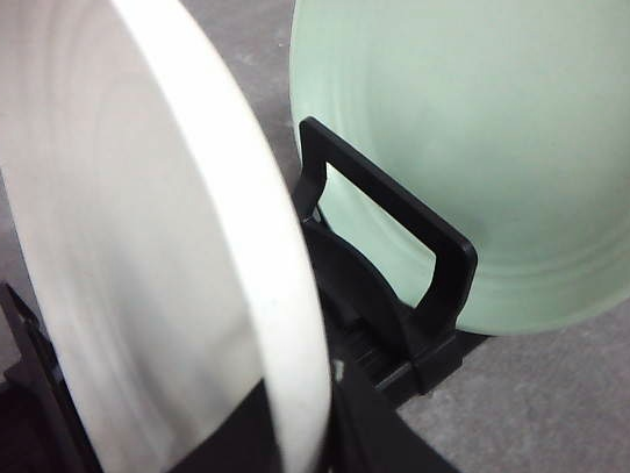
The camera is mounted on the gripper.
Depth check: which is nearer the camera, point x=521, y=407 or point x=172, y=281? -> Point x=172, y=281.
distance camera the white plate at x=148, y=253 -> 0.187 m.
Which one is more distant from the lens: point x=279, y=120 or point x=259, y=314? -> Point x=279, y=120.
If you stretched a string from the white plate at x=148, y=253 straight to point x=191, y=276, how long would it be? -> 0.027 m.
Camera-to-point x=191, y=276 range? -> 0.169 m.
